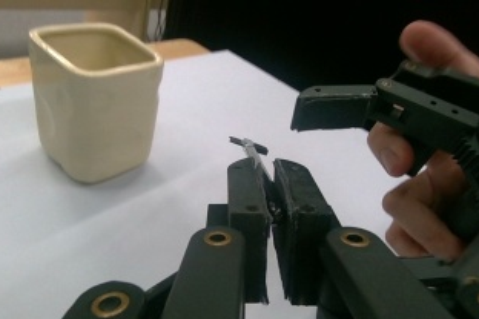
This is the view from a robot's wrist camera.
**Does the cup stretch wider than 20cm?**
No.

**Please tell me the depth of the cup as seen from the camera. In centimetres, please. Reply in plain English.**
The camera is 23cm from the cup.

